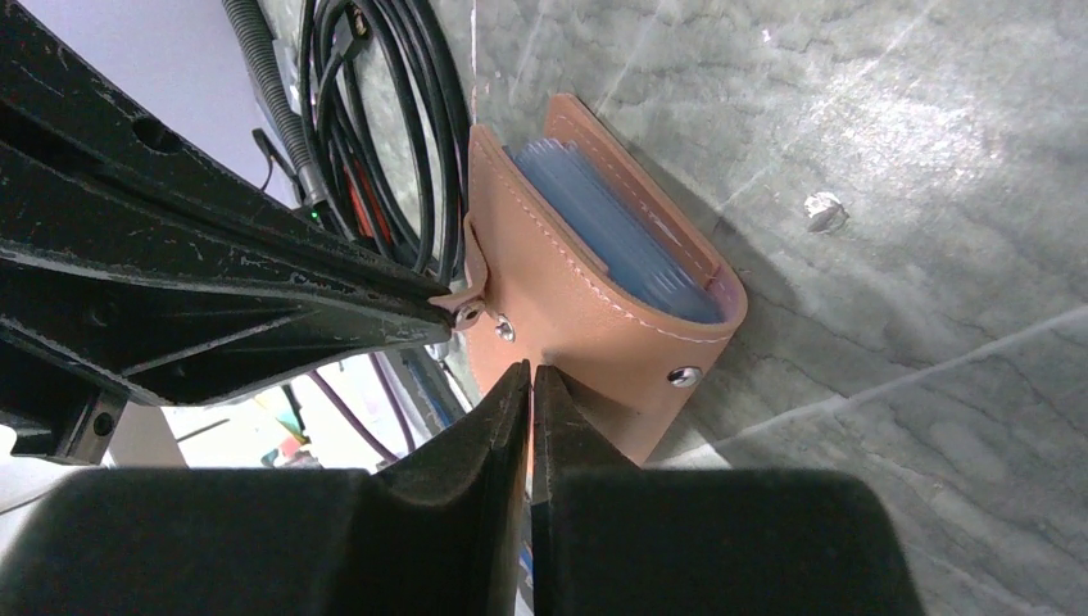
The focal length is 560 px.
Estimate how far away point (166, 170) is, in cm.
11.9
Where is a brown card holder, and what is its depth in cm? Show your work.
Location: (561, 320)
Opposite edges: (469, 176), (679, 409)
Size in the image = √((679 - 469)² + (409 - 176)²) = 314 px
Physical size ≈ 7.7 cm
Depth = focal length · physical size / size in the image = 560 · 7.7 / 314 = 13.7 cm
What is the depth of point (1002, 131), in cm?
6.4
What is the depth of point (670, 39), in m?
0.10
